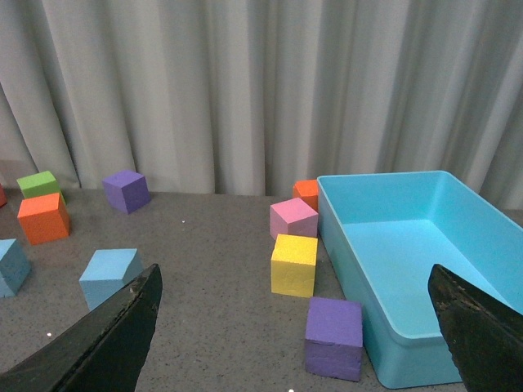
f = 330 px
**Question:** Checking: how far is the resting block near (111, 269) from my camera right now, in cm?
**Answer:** 41.8 cm

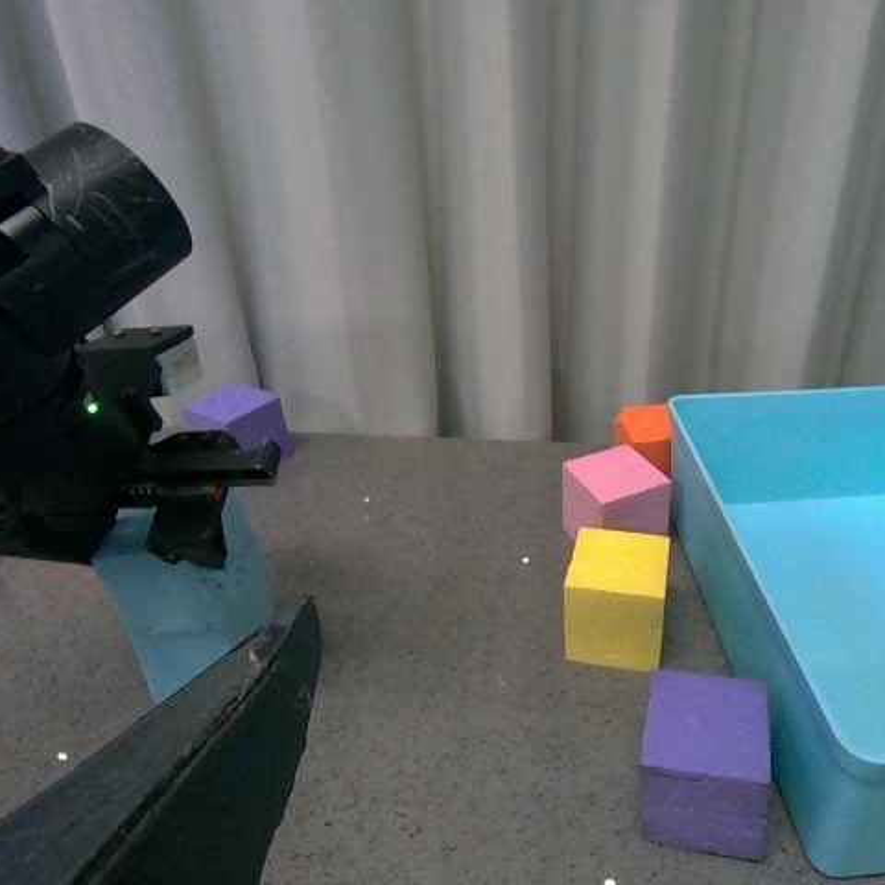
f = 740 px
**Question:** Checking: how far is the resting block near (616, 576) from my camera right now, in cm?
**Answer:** 43.1 cm

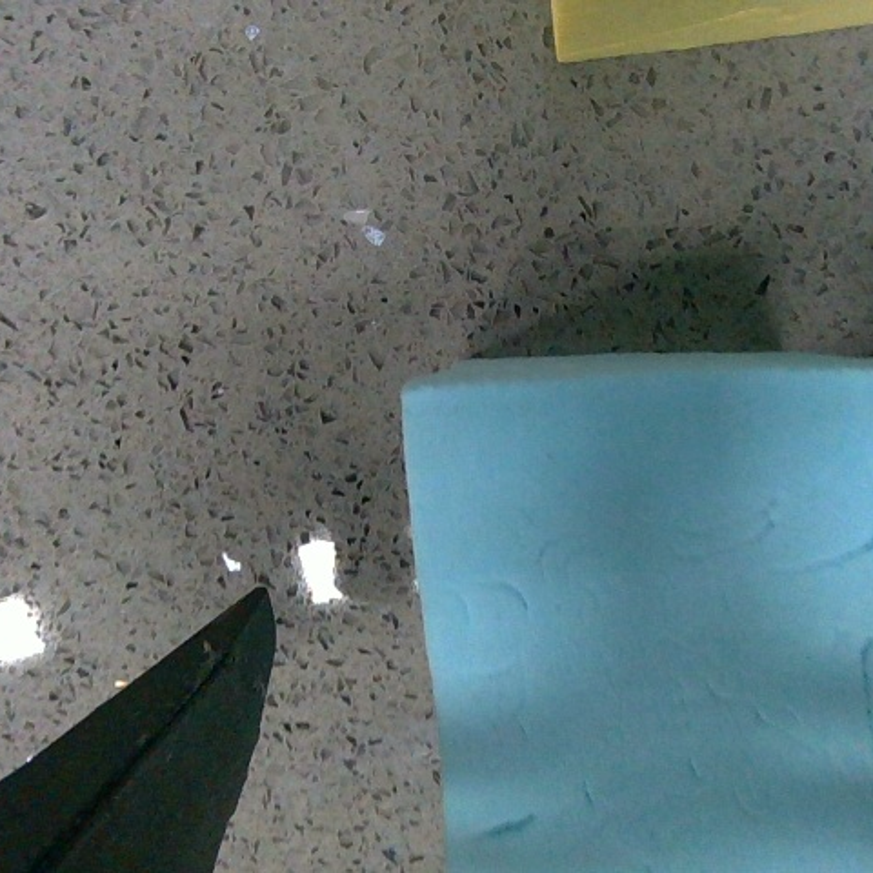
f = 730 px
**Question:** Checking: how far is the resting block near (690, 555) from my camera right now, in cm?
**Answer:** 7.4 cm

